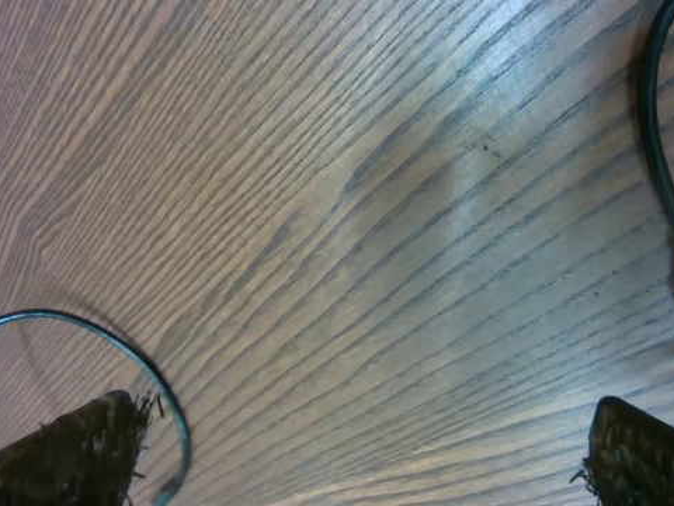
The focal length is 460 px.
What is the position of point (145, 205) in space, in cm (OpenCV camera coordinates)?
(-9.1, -2.2, 22.4)

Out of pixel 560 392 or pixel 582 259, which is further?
pixel 560 392

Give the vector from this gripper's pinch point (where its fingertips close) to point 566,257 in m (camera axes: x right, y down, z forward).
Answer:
(0.070, -0.033, 0.052)

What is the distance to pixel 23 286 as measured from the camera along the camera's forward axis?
302 millimetres

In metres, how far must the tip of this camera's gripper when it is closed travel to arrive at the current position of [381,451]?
0.139

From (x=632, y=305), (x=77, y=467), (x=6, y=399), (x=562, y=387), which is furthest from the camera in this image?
(x=6, y=399)

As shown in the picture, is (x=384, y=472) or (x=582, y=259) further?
(x=384, y=472)

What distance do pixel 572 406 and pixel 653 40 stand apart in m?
0.127

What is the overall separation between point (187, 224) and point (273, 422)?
11.3 cm

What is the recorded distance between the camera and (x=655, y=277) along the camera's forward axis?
13.7cm

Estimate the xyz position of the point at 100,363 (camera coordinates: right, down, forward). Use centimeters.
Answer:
(-14.8, 6.9, 29.8)

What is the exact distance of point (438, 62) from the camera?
0.142 m

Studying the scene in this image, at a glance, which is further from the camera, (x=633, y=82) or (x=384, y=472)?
(x=384, y=472)

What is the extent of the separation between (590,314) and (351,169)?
99 mm

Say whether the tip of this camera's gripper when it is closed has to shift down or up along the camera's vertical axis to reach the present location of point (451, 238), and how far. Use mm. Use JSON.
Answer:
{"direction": "up", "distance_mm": 40}

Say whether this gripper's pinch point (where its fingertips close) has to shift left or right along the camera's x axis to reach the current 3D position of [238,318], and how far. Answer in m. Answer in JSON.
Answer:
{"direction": "left", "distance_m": 0.055}

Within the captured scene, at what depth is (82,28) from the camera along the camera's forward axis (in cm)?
20.0

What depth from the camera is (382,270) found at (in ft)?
0.590

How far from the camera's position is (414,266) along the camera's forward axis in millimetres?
173

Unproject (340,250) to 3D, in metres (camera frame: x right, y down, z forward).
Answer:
(0.002, -0.001, 0.185)

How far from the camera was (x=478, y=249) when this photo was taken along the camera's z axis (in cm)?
15.9

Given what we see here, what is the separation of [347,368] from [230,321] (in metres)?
0.064

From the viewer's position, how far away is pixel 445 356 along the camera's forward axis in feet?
0.597

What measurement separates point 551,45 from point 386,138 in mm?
58

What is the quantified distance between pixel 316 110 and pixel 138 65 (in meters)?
0.084

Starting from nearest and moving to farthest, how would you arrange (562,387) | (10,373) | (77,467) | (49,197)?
(77,467) → (562,387) → (49,197) → (10,373)

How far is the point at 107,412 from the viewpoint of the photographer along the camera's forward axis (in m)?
0.086
